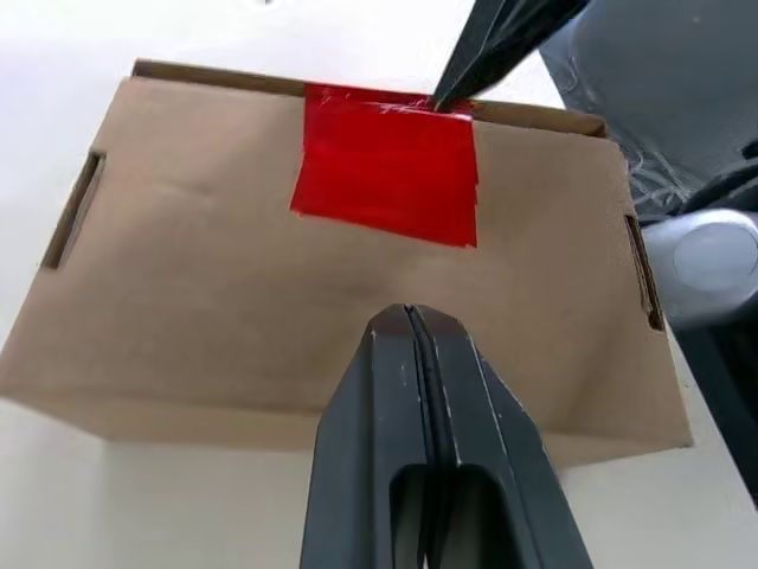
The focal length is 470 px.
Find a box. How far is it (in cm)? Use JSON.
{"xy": [193, 313], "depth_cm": 10.0}
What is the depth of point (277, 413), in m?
0.093
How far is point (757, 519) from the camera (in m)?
0.152
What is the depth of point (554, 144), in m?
0.130
